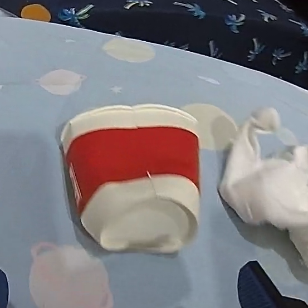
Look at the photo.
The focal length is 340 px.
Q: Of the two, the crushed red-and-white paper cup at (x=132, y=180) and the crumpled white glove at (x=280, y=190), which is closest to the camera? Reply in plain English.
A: The crushed red-and-white paper cup sits closer.
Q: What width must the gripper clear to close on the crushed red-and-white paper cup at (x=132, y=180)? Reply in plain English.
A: About 6.9 centimetres, judging by the image.
